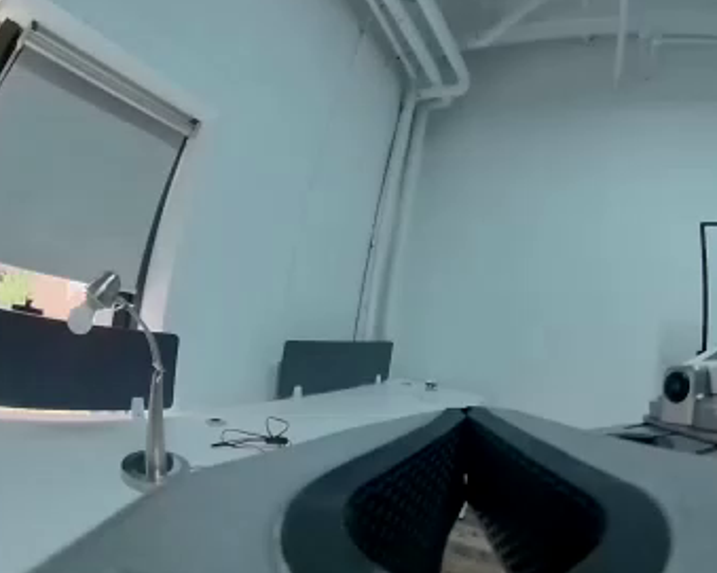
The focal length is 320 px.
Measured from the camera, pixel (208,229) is 3.9 feet away.
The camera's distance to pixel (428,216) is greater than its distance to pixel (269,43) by 2.8 feet.
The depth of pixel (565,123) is 5.4 feet.
